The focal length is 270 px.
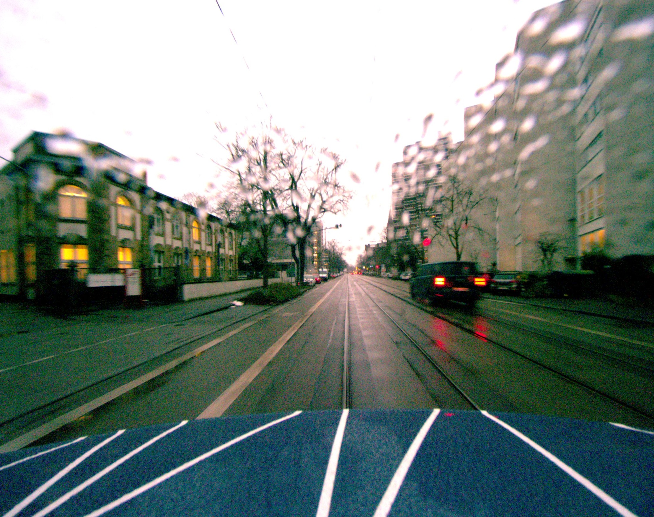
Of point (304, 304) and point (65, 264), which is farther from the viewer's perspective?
point (65, 264)

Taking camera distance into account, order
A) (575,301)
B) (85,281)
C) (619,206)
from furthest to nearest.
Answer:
(619,206)
(85,281)
(575,301)

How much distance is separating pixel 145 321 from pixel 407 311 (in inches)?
394

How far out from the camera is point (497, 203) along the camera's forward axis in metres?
36.9

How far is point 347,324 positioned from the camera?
28.5ft

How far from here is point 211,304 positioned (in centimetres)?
1480

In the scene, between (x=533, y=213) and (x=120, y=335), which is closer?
(x=120, y=335)

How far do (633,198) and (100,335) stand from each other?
28.0 metres

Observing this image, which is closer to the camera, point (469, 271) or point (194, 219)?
point (469, 271)

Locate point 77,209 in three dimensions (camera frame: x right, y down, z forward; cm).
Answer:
(-1468, -281, 1741)

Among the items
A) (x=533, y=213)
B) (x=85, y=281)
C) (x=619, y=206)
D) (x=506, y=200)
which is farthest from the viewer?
(x=506, y=200)

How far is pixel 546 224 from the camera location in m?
23.8

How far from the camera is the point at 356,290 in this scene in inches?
947

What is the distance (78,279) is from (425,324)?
16.0 metres

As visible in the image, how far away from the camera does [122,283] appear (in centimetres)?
1511

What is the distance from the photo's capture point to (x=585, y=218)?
73.3 ft

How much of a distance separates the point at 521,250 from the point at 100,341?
3221cm

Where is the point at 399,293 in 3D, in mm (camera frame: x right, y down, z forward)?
(5400, 2627, 19207)

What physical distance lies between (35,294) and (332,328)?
19.5m

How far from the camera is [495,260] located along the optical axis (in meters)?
36.6

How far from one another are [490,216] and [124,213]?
41371 millimetres

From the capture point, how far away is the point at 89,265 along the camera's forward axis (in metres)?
17.2

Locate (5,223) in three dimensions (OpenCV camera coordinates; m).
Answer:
(-22.68, -2.38, 21.18)
